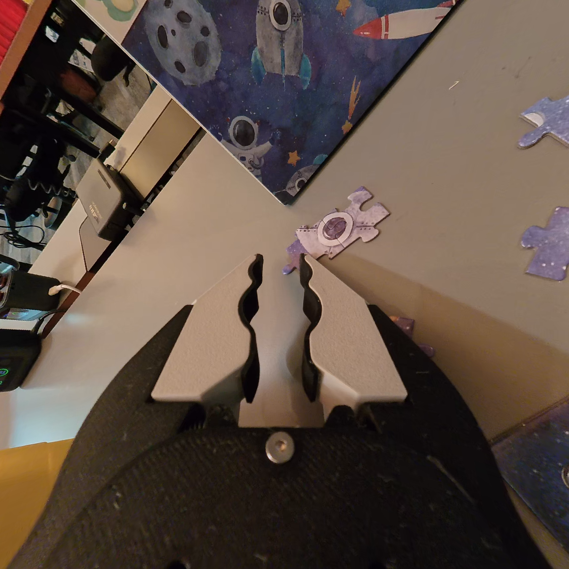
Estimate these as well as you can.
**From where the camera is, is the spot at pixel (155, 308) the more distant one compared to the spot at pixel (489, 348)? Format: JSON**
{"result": true}

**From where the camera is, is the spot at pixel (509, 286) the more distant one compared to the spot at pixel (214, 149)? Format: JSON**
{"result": false}

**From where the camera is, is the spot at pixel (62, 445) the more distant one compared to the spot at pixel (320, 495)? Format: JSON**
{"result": true}

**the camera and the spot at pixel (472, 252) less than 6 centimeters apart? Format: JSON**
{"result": false}

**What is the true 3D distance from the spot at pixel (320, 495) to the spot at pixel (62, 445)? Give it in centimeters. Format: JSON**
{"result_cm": 21.4}

